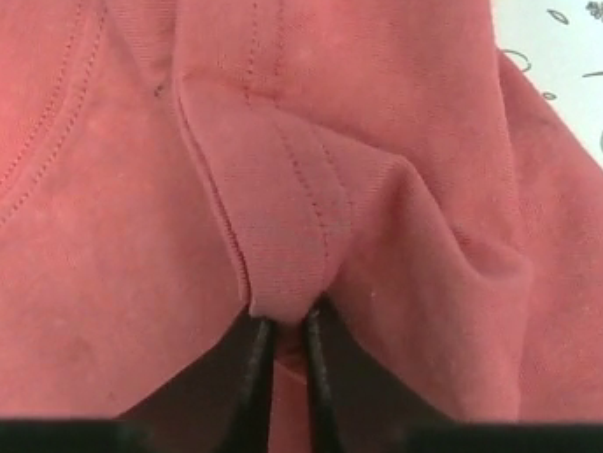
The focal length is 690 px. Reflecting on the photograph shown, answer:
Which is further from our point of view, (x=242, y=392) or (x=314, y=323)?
(x=314, y=323)

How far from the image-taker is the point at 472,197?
5.71 inches

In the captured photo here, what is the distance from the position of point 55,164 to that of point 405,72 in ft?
0.272

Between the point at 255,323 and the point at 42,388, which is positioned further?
the point at 42,388

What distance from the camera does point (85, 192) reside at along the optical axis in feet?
0.524

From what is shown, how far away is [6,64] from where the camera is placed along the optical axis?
0.161 meters

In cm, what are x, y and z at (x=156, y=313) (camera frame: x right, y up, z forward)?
(-3.4, -2.0, 16.1)

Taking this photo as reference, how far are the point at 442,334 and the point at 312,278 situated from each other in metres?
0.030

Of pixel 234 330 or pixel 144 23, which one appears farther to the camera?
pixel 144 23

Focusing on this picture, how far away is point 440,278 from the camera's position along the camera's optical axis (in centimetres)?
14.3

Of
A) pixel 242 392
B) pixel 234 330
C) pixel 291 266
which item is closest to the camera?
pixel 242 392

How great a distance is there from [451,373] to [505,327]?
0.049ft

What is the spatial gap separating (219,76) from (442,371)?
0.257 feet

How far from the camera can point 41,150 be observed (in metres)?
0.160

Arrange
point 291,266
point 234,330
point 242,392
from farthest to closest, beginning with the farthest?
point 291,266 > point 234,330 > point 242,392

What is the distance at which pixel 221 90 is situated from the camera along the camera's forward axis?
0.148 m

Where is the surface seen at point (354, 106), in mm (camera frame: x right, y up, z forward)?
(12, 26, 149)

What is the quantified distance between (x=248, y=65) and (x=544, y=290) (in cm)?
8.0

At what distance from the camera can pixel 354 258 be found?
151 mm

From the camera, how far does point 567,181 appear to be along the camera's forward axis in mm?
149

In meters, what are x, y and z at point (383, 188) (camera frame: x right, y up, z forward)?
(0.017, 0.008, 0.143)

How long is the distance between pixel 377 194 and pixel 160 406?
0.073 m

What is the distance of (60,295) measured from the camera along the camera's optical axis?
162 mm
